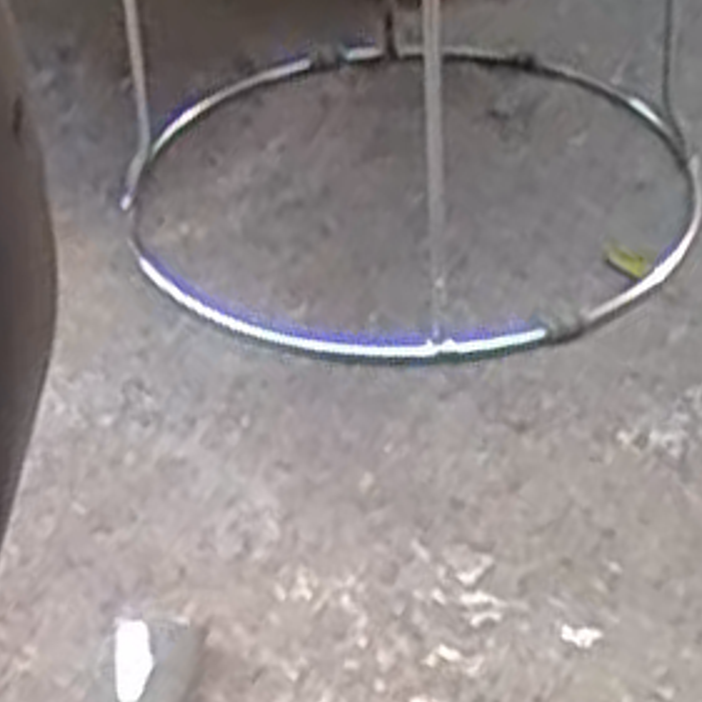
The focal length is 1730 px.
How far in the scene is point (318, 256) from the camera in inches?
38.18

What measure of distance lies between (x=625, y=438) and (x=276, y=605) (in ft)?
0.647

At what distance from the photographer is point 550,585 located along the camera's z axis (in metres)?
0.779

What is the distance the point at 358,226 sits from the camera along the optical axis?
3.288 feet

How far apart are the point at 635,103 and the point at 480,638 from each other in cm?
42.4

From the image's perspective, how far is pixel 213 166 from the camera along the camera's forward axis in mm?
1047

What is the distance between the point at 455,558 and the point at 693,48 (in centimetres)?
42.8

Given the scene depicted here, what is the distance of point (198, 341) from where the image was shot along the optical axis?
0.927 m

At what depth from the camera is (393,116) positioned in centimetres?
107.9

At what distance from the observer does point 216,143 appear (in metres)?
1.062

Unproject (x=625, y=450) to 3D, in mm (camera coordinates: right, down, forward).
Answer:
(134, 48, 849)

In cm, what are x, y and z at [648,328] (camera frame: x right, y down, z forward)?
(15.6, -1.2, 91.0)

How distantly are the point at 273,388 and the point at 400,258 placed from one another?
0.423ft

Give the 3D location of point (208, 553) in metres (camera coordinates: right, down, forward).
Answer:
(-0.066, 0.094, 0.808)

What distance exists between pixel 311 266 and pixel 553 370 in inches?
6.20

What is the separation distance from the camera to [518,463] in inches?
33.14

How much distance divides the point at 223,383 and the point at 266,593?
0.149 meters

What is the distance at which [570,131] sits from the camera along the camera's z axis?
106.4 cm
